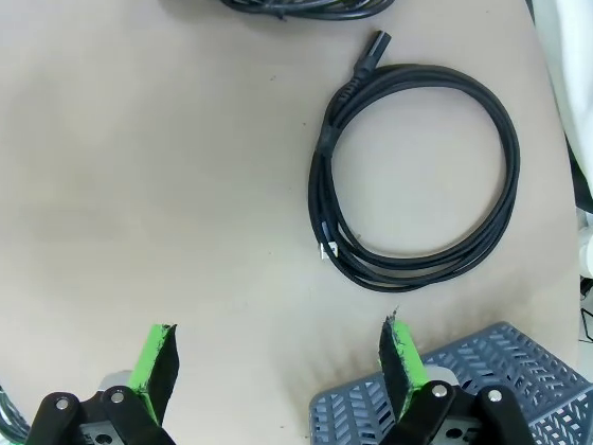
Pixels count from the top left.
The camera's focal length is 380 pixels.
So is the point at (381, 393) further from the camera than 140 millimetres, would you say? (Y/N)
Y
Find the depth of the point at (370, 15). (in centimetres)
22.6 centimetres
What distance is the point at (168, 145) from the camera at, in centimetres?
25.2 centimetres
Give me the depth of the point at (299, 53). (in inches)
9.6 inches
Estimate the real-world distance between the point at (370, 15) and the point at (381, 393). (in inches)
10.9 inches
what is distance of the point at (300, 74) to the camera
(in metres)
0.248 metres
